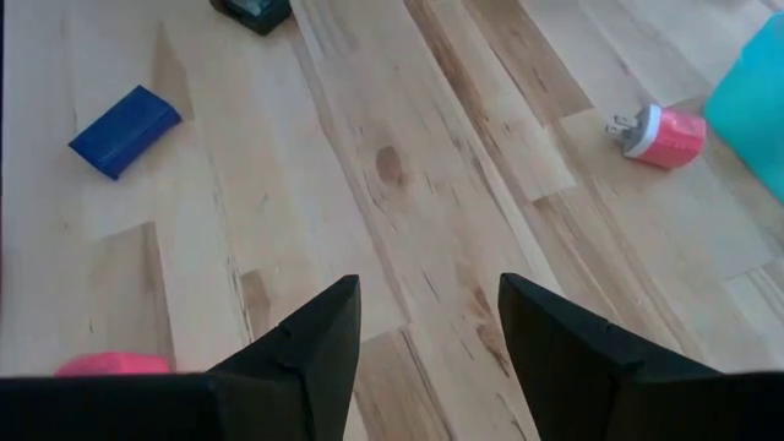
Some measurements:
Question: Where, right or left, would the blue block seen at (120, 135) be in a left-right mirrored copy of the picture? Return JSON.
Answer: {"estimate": "right"}

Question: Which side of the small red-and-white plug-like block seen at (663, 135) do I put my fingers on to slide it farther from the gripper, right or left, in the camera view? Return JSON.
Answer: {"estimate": "left"}

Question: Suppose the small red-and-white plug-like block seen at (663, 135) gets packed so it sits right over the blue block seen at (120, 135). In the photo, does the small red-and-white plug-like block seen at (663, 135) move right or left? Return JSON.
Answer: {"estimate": "left"}

